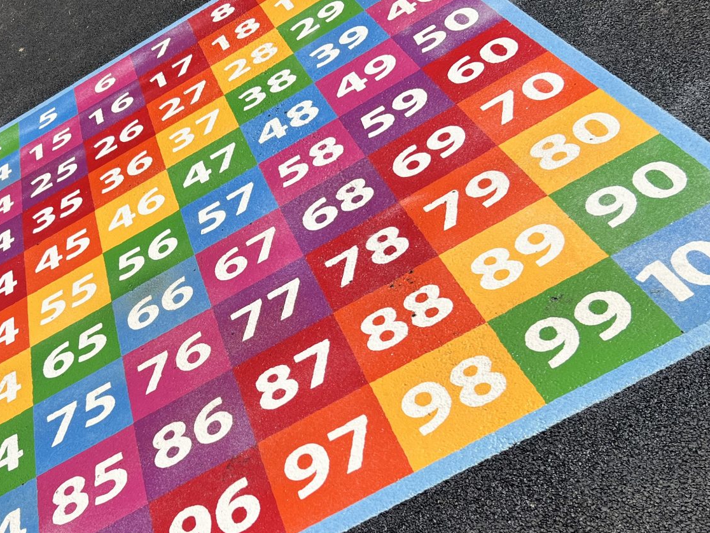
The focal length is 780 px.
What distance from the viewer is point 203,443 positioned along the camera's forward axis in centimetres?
368

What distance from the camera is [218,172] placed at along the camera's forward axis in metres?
4.98

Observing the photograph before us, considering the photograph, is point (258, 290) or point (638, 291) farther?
point (258, 290)

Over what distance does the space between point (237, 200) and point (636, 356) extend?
2435mm

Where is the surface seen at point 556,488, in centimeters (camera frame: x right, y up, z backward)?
(78, -87, -311)

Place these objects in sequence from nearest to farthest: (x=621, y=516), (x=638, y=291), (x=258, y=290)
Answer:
1. (x=621, y=516)
2. (x=638, y=291)
3. (x=258, y=290)

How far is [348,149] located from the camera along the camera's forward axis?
4.71 metres

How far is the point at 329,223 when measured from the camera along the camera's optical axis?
4341mm

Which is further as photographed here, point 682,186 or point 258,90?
point 258,90

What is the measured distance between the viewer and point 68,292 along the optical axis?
471 cm

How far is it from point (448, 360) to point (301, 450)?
79 centimetres

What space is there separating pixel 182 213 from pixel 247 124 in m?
0.80

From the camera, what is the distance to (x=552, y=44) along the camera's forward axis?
4.82 meters

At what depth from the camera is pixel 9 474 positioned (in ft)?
12.8

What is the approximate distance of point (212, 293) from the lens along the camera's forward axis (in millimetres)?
4294

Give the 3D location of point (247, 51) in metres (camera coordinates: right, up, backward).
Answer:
(-0.81, 1.58, -5.84)

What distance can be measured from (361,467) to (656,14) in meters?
3.14

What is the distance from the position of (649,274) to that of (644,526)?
1.13 m

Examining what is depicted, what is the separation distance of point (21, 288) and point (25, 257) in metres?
0.29

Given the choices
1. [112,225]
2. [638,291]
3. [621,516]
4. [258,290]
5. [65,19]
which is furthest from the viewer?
[65,19]

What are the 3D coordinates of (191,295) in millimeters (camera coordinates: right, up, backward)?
(-934, -162, -4340)

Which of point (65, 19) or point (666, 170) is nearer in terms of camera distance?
point (666, 170)

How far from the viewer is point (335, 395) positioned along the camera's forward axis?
3.64 metres
